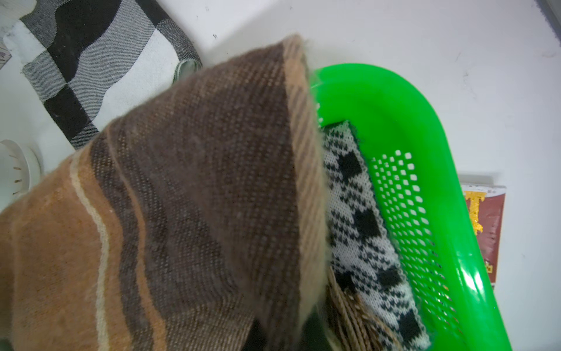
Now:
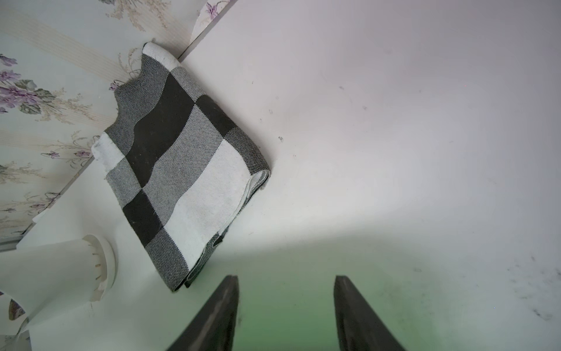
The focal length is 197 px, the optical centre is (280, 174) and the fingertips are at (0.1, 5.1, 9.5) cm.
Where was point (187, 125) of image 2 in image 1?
[118, 14]
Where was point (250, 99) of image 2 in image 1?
out of view
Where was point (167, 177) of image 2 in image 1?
[95, 69]
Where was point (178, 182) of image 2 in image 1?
[107, 73]
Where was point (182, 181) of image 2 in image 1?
[111, 73]
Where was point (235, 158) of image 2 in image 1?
[166, 50]
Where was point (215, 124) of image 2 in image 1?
[147, 13]
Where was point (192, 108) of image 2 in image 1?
out of view
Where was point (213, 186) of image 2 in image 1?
[143, 78]
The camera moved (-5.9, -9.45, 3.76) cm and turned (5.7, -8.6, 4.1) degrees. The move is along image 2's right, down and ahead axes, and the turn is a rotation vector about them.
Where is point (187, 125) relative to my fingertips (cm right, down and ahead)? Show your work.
Same point in image 1: (118, 14)
Lens distortion: small, but non-square pixels can throw off triangulation
Depth ≈ 28.0 cm
Right of the camera ≈ -13.2 cm
Down from the camera ≈ -6.6 cm
Offset = (right, down, depth) − fingertips = (-13.2, -6.6, 28.0) − (0.1, 5.1, 9.5) = (-13.3, -11.7, 18.5) cm
Would the fingertips close on that exact spot? no
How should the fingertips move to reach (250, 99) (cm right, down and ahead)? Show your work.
Same point in image 1: out of view, so can't triangulate
Depth ≈ 26.9 cm
Right of the camera ≈ -4.1 cm
Down from the camera ≈ -9.6 cm
Offset = (right, down, depth) − fingertips = (-4.1, -9.6, 26.9) − (0.1, 5.1, 9.5) = (-4.2, -14.7, 17.4) cm
Would the fingertips close on that exact spot? no
